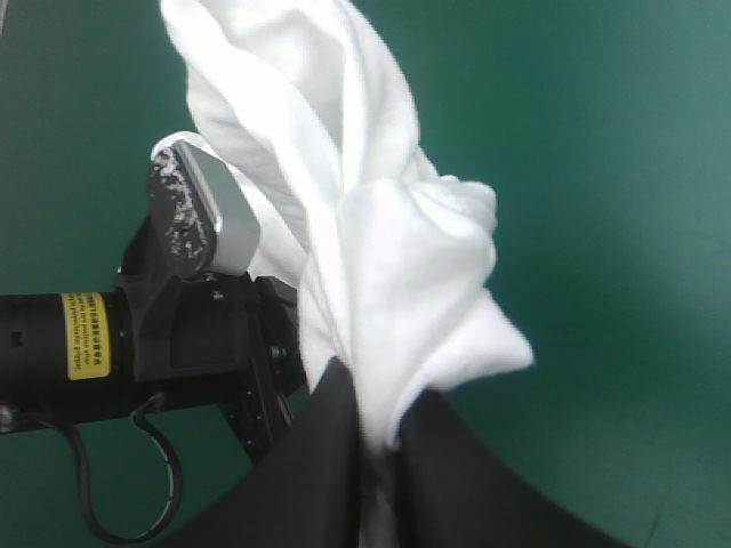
Prompt: How far is the yellow label @ [83, 333] from where the picture was taken? Answer in a sentence.
Response: I'd estimate 241 mm.

Prompt: How long is the yellow label @ [83, 333]? Tell me briefly.
Response: Around 39 mm, longest side.

